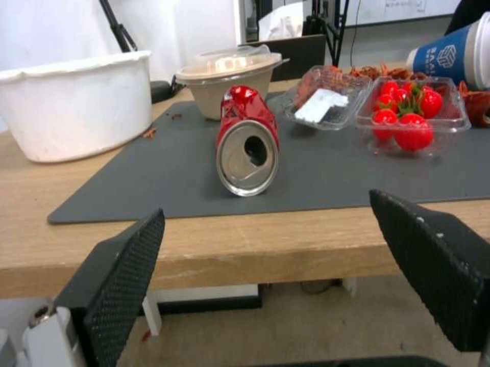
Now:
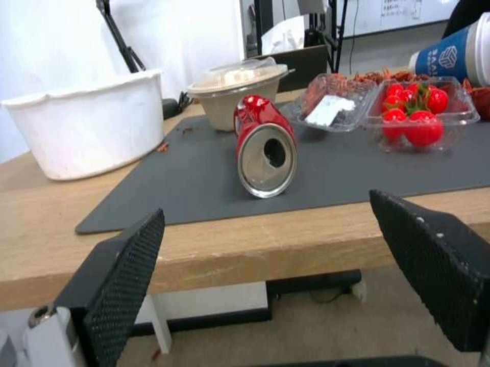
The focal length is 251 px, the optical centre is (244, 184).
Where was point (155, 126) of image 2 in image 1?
[141, 110]
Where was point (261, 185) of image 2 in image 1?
[241, 183]
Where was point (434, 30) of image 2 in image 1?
[438, 25]
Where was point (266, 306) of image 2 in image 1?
[256, 294]
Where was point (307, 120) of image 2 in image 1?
[296, 115]
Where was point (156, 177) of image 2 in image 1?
[138, 166]
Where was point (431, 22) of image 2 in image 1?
[435, 15]
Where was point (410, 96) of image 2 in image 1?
[404, 96]
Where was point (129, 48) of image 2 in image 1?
[121, 26]
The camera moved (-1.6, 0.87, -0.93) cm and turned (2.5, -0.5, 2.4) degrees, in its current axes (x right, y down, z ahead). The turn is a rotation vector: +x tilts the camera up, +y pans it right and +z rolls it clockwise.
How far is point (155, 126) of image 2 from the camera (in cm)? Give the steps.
Same point in image 1: (141, 110)
Lens distortion: small, but non-square pixels can throw off triangulation
Depth ≈ 40.4 cm
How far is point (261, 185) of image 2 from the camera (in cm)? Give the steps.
Same point in image 1: (241, 183)
Lens distortion: small
Corrected for the turn = (241, 183) rotated by (-2.5, 0.5, -2.4) degrees = (243, 194)
Shift in x = 243 - 261 = -18 px
Pixels from centre = 243 - 244 = -1 px
Depth = (focal length * move right - pixels from centre * move ahead) / shift = (251 * (-1.6) - (-1) * (-0.93)) / (-18) = (-401.6 - 0.93) / (-18) = -402.53 / (-18) = 22.4 cm
